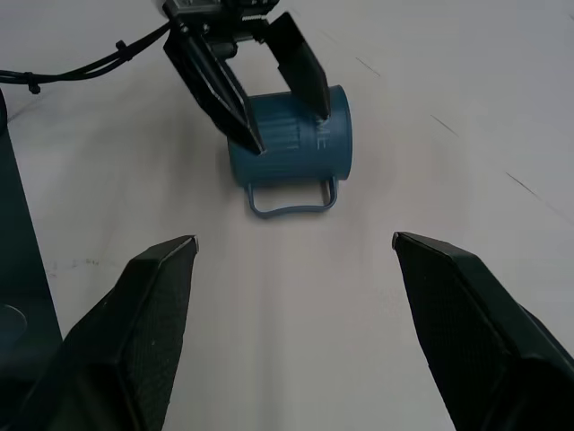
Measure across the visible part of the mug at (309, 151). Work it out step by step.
Real size ≈ 8.7 cm
Edge pixels: (230, 161), (352, 146)
Size in the image = √((352 − 230)² + (161 − 146)²) = 123 px
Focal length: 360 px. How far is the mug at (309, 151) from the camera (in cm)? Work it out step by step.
Depth = focal length × real size ÷ size in the image = 360 × 8.7 ÷ 123 = 25.5 cm
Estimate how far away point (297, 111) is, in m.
0.250
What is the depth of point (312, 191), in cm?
28.8
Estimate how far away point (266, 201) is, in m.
0.284
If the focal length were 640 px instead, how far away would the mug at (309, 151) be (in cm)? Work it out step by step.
Depth = focal length × real size ÷ size in the image = 640 × 8.7 ÷ 123 = 45.3 cm
